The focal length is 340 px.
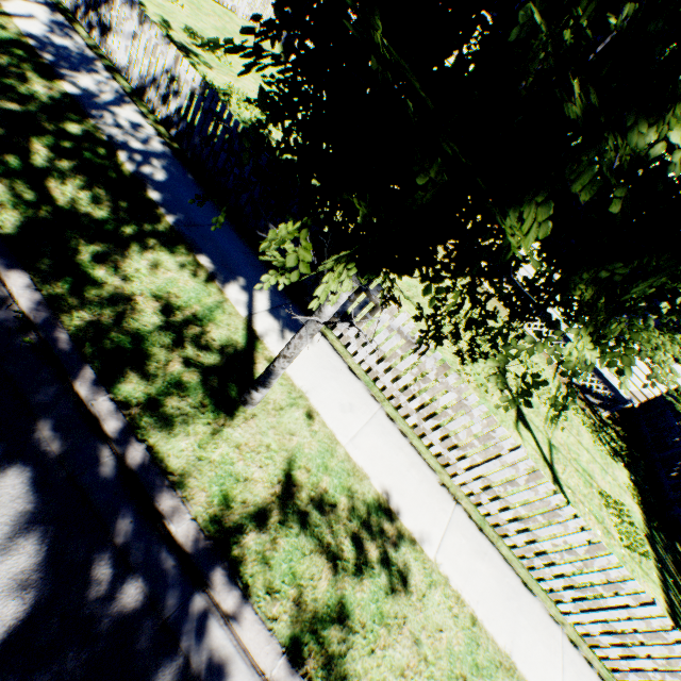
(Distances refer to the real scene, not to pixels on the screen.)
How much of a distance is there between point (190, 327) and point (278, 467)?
197cm

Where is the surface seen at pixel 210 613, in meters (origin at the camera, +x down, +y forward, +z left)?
(2.22, 2.76, 1.06)

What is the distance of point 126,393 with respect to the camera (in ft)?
10.7

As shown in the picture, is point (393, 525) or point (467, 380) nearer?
point (393, 525)

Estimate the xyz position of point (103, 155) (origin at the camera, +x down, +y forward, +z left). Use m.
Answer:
(-2.72, 5.02, 3.49)

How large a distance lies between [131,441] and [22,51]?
21.8ft

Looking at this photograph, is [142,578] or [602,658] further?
[602,658]

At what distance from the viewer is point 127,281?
3.99 metres

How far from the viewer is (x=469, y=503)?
17.3 ft

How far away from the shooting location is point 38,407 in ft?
9.50

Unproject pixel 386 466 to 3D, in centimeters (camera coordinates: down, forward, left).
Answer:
(175, 471, -64)

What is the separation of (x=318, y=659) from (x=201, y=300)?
3.97 m

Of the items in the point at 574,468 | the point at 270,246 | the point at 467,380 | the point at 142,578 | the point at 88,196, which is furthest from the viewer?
the point at 574,468

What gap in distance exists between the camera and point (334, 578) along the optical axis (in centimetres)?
339

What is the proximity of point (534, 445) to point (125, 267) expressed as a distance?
29.2 ft

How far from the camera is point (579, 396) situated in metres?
12.8

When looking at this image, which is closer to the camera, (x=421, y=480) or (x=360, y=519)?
(x=360, y=519)

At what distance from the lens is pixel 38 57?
17.9 feet

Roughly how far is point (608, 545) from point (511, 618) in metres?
4.63

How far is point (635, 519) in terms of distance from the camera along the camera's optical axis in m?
9.03

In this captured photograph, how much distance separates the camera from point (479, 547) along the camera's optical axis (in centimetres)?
485

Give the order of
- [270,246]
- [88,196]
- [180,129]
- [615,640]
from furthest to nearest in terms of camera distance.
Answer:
[180,129] > [615,640] > [88,196] > [270,246]

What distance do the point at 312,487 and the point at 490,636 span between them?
2829mm
